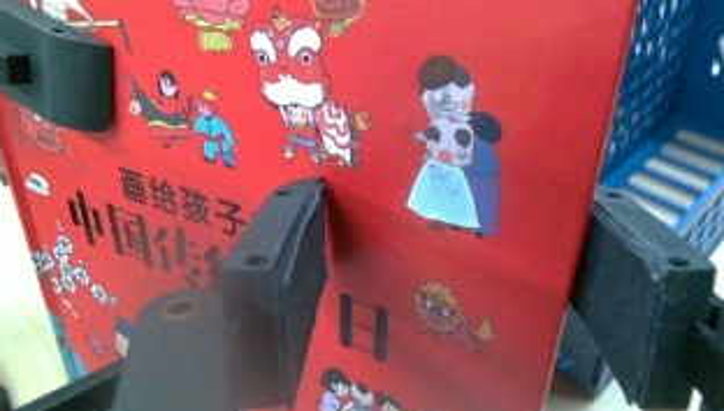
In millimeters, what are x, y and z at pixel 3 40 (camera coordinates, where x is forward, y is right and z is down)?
(130, -89, -41)

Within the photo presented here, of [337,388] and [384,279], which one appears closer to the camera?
[384,279]

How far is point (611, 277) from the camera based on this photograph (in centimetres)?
7.7

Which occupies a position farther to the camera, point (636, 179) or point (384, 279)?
point (636, 179)

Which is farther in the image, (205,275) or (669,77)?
(669,77)

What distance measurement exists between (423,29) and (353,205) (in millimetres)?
35

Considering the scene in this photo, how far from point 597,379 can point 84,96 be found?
0.239 metres

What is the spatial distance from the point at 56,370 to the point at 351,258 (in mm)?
298

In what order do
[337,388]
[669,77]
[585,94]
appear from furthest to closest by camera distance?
1. [669,77]
2. [337,388]
3. [585,94]

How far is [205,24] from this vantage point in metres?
0.110

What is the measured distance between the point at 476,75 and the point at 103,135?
111 mm

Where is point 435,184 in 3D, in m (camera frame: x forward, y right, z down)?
(0.100, 0.015, -0.004)

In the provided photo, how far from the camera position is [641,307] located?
7.0 centimetres

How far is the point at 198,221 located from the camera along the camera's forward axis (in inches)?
5.32

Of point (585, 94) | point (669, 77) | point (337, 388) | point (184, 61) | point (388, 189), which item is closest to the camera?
point (585, 94)

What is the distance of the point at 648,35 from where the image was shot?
0.972ft

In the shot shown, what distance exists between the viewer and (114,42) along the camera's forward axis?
126 mm

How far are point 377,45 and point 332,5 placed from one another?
0.42 inches

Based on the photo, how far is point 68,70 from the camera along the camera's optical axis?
124 millimetres

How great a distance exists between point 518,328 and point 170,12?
0.326ft

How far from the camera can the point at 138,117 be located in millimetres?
133

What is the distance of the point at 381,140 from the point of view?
88 millimetres

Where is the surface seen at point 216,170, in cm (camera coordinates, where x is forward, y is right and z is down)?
(12.7, -3.6, -0.9)
